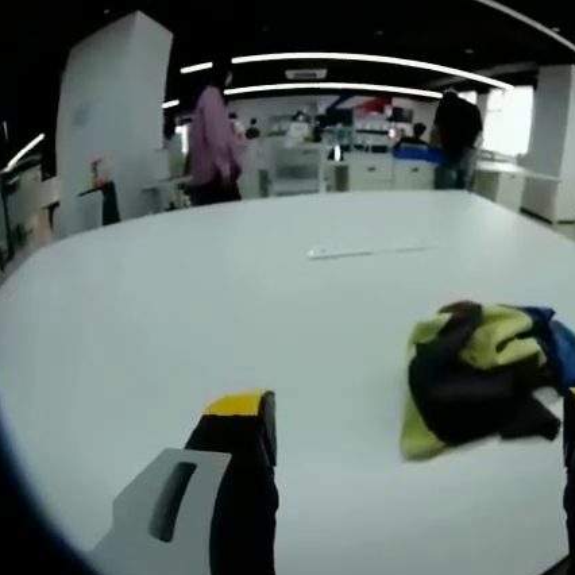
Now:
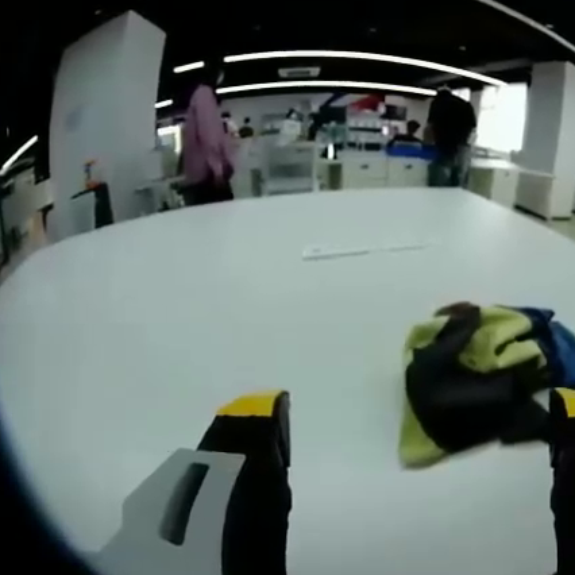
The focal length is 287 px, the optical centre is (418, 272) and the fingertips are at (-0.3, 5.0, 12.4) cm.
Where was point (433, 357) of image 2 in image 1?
[436, 353]
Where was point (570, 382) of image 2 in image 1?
[570, 380]
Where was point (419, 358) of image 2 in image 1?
[421, 353]
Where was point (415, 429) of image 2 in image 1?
[416, 423]
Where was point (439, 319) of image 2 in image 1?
[441, 316]
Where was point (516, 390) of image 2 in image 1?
[516, 387]
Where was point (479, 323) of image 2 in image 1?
[481, 321]
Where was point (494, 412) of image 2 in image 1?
[495, 407]
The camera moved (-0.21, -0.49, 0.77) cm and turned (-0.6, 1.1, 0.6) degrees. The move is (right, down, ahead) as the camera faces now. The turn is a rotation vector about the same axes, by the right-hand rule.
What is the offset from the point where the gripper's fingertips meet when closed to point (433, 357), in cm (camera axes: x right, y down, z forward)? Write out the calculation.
Same point in image 1: (436, 353)
Lens distortion: small
Without the rotation = (436, 353) rotated by (0.6, -1.1, -0.6) degrees = (431, 350)
Parallax in y = 350 − 357 = -7 px, too small to triangulate
Depth ≈ 23.8 cm
Right of the camera ≈ 1.3 cm
Down from the camera ≈ 7.2 cm
Offset = (right, down, depth) − fingertips = (1.3, 7.2, 23.8) − (-0.3, 5.0, 12.4) = (1.6, 2.2, 11.4) cm
Is that point where the fingertips would close? no
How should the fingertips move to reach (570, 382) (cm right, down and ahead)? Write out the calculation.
Same point in image 1: (570, 380)
Lens distortion: too large to triangulate
Depth ≈ 26.7 cm
Right of the camera ≈ 16.7 cm
Down from the camera ≈ 12.1 cm
Offset = (right, down, depth) − fingertips = (16.7, 12.1, 26.7) − (-0.3, 5.0, 12.4) = (17.0, 7.1, 14.3) cm
Is that point where the fingertips would close? no
